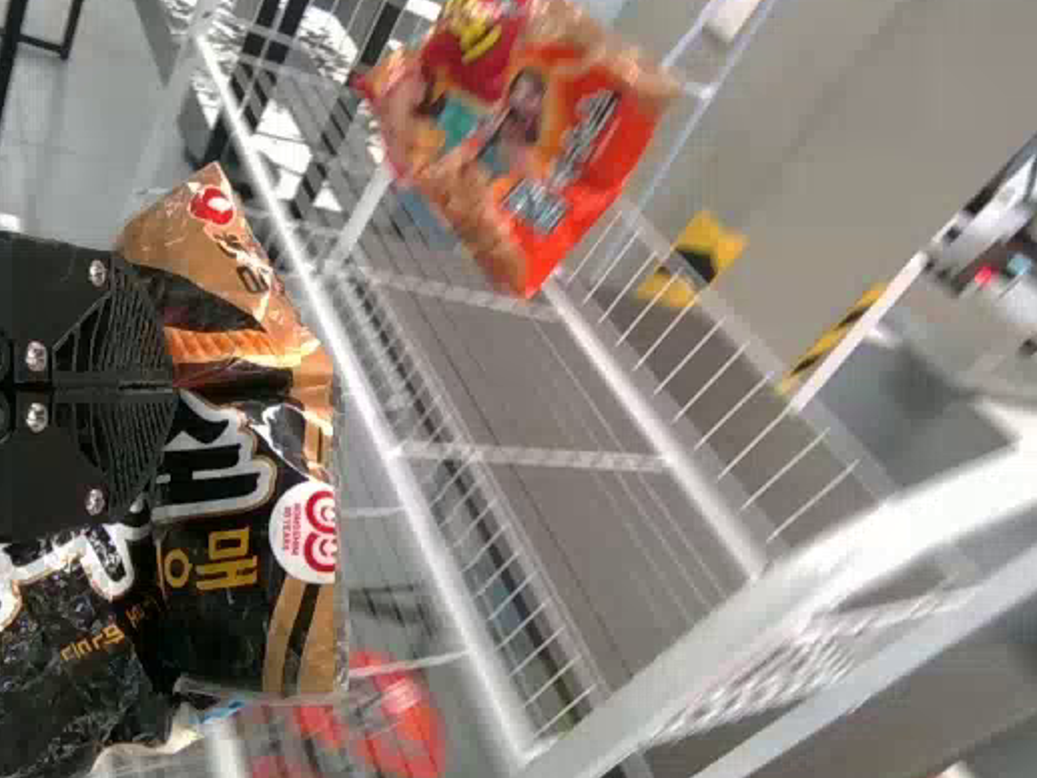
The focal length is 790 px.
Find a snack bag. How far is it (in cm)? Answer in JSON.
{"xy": [520, 117], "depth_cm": 63.2}
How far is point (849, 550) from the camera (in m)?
0.237
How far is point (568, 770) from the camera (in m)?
0.299
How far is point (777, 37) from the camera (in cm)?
161.6
